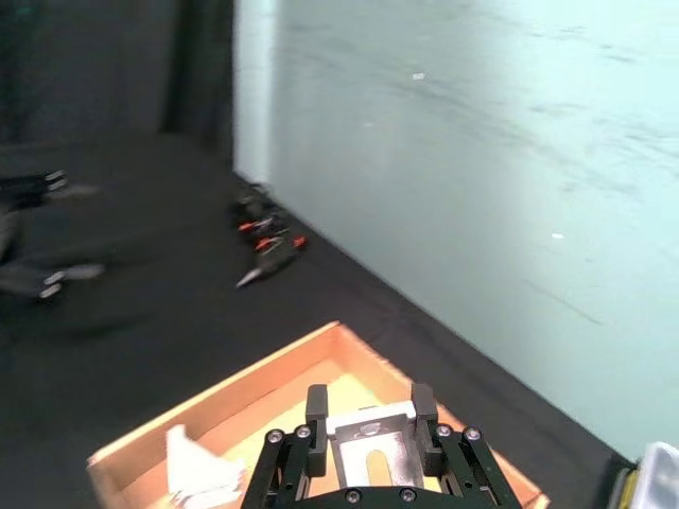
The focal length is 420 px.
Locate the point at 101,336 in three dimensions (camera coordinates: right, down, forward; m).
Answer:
(-0.203, 0.070, 0.355)

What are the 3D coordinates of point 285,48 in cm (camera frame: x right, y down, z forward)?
(-11.7, -45.9, 92.0)

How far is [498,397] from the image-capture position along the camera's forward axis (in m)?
0.383

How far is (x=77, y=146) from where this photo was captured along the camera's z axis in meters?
0.642

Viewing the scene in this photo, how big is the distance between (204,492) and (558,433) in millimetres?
295

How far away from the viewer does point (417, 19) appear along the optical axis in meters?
0.672

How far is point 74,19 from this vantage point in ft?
2.126

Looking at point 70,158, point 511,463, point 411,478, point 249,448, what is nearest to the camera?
point 411,478

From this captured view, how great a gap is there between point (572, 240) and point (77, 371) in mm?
606

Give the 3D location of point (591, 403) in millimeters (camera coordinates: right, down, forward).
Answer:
(385, 226, 631)

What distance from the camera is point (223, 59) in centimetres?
85.3

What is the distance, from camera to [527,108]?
58.4 centimetres

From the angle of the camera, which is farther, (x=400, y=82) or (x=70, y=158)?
(x=400, y=82)

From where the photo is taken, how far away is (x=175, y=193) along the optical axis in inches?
22.79

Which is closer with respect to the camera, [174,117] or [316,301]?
[316,301]

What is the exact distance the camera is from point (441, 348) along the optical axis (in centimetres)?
42.2

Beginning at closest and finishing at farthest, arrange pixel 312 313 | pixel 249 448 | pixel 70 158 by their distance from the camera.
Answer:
pixel 249 448 → pixel 312 313 → pixel 70 158

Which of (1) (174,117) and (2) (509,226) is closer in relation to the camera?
(2) (509,226)

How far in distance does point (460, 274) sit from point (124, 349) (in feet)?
1.836

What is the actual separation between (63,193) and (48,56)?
1.642 feet

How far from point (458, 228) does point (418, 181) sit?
0.370 feet

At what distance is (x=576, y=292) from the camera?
1.978 feet

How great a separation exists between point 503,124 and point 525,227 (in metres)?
0.157
